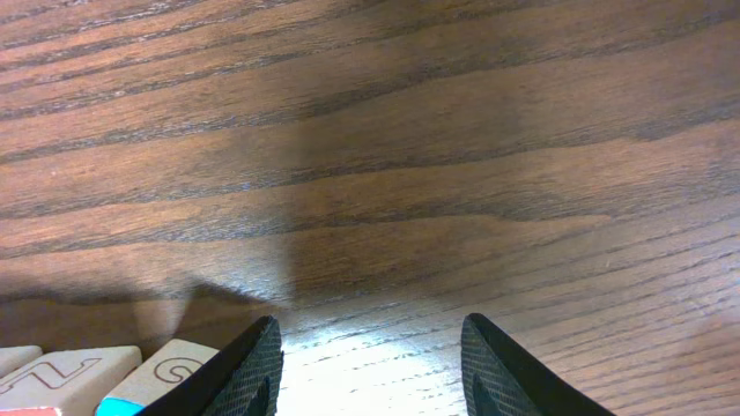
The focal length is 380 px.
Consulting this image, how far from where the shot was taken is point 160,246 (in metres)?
0.111

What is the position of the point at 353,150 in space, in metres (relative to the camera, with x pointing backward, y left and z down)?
(-0.109, 0.004, -0.016)

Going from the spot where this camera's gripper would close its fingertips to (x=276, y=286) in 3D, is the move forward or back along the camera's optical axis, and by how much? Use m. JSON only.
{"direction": "forward", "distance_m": 0.017}

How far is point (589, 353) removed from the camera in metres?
0.113

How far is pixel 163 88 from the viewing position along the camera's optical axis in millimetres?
108

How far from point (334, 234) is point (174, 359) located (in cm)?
5.6

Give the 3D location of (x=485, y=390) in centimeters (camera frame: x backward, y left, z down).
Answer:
(-7.3, -2.3, 3.6)

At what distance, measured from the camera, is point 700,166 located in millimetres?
108

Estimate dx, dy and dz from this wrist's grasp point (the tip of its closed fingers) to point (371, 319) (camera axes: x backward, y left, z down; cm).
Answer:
(-1.8, -0.2, -0.1)

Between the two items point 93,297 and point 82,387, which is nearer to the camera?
point 82,387

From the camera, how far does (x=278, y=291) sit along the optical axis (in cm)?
11.2

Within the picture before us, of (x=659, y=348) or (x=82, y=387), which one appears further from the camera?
(x=659, y=348)

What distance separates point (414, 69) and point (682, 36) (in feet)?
0.252

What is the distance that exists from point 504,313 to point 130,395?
0.330 feet

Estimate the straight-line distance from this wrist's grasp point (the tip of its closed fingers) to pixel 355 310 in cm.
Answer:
1.8

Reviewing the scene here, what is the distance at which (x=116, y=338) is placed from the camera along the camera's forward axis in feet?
0.373

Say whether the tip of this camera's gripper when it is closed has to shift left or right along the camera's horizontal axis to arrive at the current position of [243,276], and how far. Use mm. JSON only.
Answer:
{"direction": "left", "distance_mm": 37}

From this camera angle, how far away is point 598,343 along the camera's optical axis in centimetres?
11.3

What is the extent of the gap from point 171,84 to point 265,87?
2.7 cm

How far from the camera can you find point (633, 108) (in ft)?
0.352

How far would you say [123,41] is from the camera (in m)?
0.107

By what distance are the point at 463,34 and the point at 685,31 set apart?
0.063 meters

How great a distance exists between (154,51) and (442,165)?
3.52 inches

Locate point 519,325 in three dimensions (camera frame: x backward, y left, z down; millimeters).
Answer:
(-112, -46, 36)
